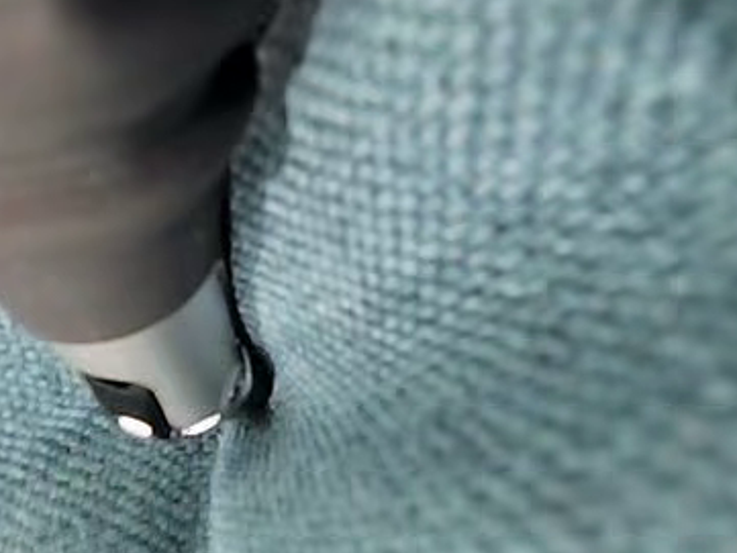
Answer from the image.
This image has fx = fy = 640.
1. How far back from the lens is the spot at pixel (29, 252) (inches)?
2.5 inches
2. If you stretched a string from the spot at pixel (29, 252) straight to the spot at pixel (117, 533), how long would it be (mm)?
39 millimeters
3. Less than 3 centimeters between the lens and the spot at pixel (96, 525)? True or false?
false
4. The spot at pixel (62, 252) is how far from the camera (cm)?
6.4 centimeters
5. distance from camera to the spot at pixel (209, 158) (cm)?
6.7 centimeters
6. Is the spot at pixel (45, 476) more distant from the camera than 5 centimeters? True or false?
true
